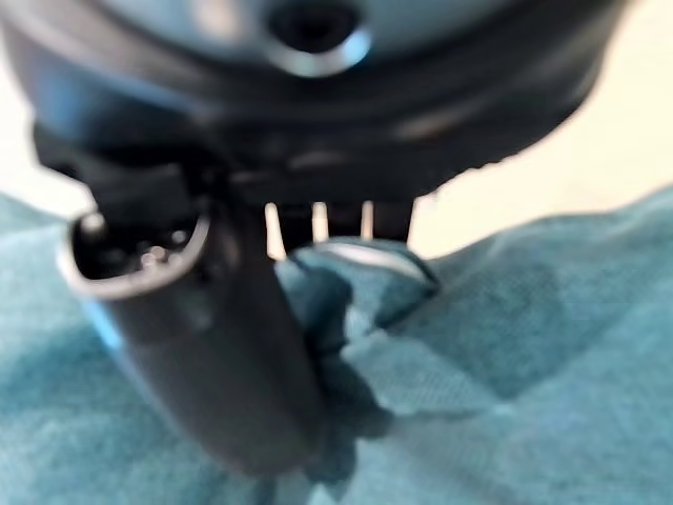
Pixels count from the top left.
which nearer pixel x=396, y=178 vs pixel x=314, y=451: pixel x=396, y=178
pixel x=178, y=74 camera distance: 4.6 cm
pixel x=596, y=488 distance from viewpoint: 10.0 cm
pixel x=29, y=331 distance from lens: 12.3 cm
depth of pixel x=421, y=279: 10.6 cm
